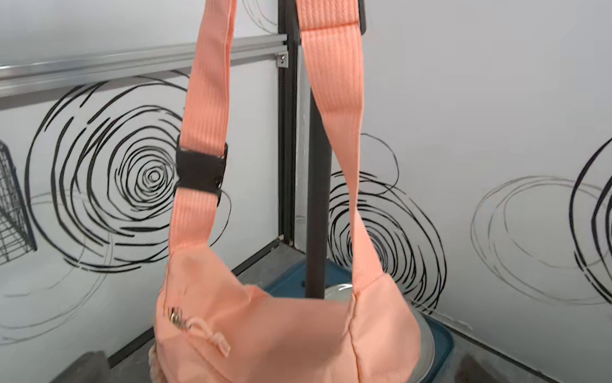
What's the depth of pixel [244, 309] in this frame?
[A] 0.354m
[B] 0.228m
[A]
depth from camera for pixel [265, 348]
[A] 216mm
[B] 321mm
[B]
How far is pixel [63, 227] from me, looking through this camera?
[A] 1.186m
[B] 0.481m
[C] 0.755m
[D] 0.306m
[B]
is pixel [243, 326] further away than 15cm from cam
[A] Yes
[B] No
[A]
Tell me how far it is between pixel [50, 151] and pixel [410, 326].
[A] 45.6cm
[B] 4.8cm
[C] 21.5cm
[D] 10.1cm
[A]
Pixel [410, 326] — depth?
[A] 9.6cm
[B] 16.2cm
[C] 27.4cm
[C]
